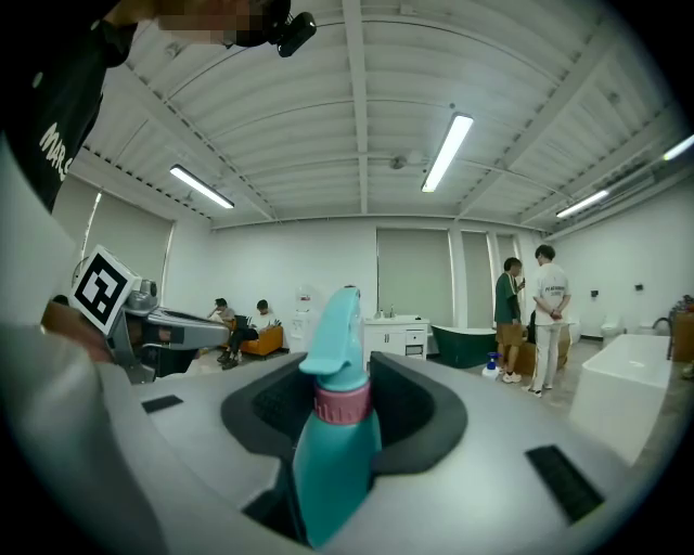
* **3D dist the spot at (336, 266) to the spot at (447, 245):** 7ft
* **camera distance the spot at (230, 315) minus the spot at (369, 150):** 4ft
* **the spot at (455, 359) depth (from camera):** 7ft
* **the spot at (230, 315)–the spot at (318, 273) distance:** 7ft
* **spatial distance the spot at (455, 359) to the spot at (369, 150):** 10ft
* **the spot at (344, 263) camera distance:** 10ft
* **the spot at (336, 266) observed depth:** 10ft
